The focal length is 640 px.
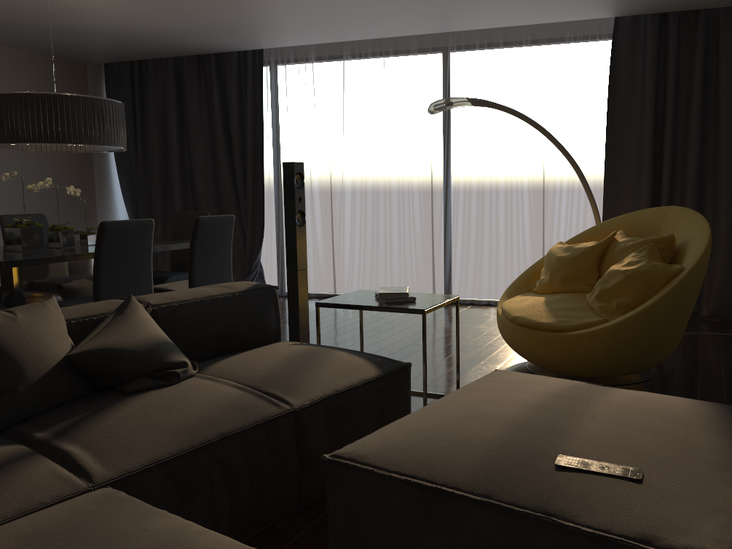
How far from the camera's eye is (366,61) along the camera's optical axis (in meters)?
6.34

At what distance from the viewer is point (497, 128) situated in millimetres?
5898

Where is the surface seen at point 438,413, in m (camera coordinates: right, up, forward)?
(0.22, -0.43, 1.99)

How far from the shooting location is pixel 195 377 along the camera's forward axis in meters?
2.42

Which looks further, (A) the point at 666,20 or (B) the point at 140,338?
(A) the point at 666,20

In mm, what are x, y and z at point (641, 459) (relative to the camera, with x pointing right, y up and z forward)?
(690, -465, 1551)

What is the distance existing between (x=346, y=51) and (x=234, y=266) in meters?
2.56

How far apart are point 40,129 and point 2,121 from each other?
0.74ft

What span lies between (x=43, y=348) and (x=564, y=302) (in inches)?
106

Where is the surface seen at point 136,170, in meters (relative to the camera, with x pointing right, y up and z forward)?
(-2.52, 1.16, 7.40)

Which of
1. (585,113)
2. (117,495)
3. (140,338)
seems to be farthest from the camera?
(585,113)

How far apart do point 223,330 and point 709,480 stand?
2052mm

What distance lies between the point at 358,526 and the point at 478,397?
2.02 feet

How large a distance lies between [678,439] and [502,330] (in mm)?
2318

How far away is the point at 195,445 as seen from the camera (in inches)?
75.0

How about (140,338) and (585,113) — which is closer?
(140,338)

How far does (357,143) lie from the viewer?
6526mm

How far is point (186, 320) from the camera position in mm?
2775

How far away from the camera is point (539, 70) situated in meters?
5.71

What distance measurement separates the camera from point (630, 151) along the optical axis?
5190 mm

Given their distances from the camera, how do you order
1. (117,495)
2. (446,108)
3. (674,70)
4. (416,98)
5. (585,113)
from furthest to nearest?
(416,98) → (585,113) → (674,70) → (446,108) → (117,495)

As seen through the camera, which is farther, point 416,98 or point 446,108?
point 416,98

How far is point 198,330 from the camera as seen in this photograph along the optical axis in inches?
110
